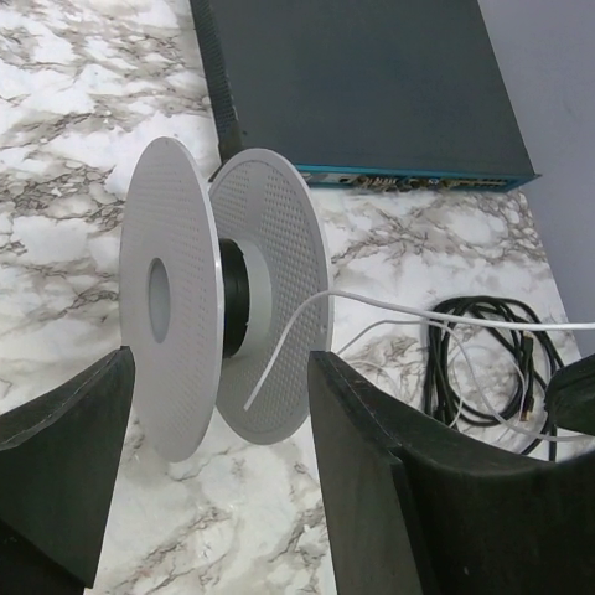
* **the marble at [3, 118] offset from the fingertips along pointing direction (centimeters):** 29.0
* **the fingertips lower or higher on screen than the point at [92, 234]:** lower
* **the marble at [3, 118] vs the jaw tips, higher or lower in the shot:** higher
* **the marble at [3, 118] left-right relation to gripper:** left
